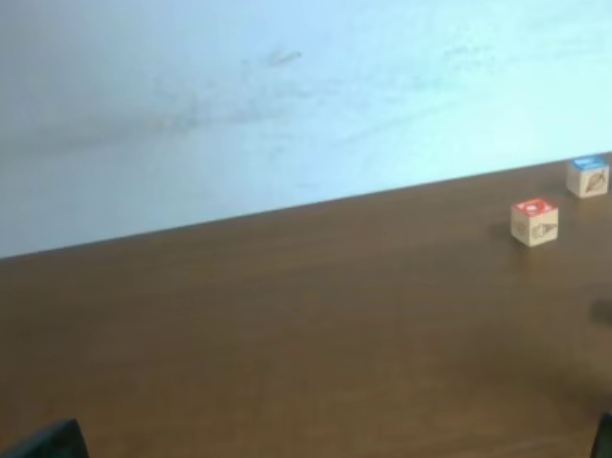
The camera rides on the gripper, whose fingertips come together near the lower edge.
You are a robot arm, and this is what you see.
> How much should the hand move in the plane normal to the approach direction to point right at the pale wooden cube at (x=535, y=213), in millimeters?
right by 168 / down by 89
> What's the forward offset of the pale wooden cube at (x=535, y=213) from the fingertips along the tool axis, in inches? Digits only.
14.0
